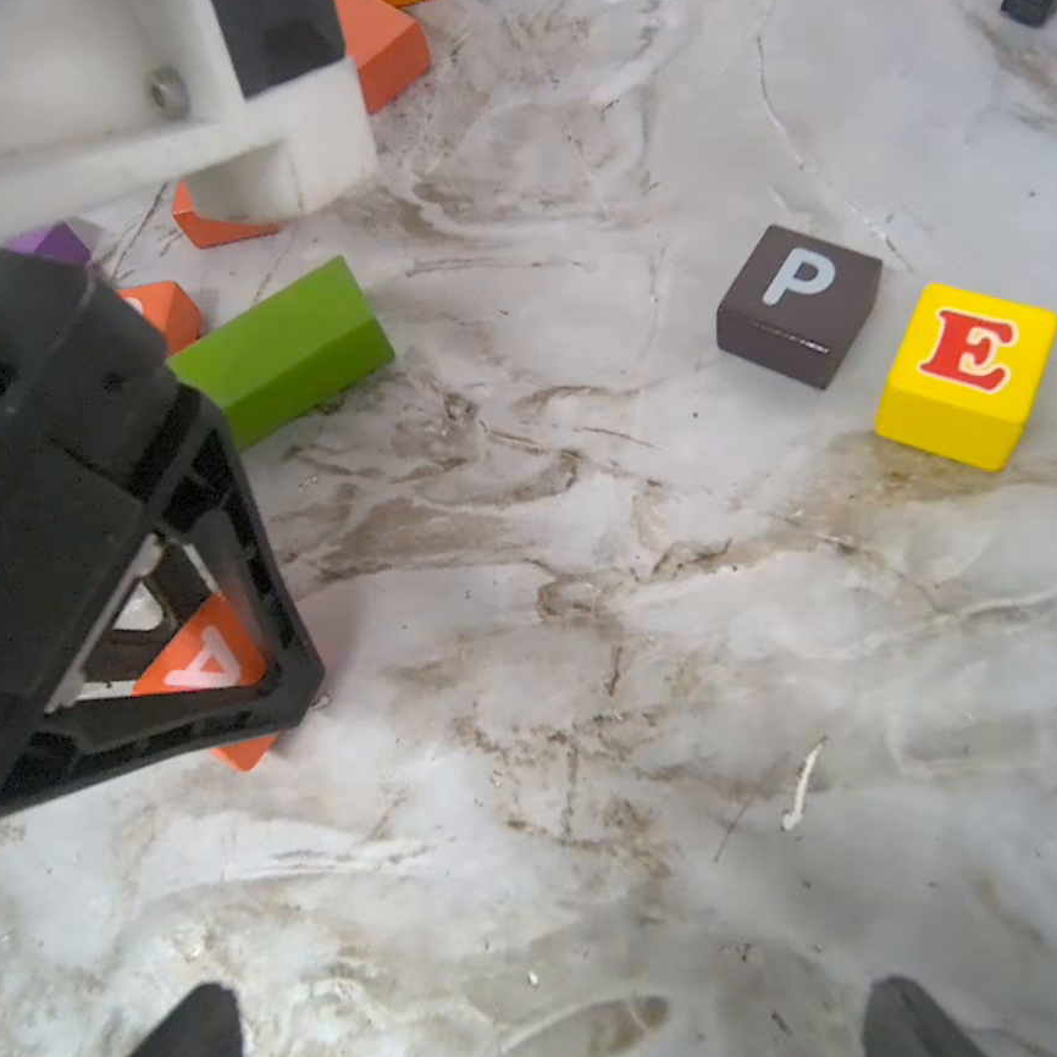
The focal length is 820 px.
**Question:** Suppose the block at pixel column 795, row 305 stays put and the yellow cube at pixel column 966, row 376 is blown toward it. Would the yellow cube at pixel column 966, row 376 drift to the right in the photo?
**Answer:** no

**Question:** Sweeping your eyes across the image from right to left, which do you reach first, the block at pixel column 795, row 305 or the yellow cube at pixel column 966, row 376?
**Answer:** the yellow cube

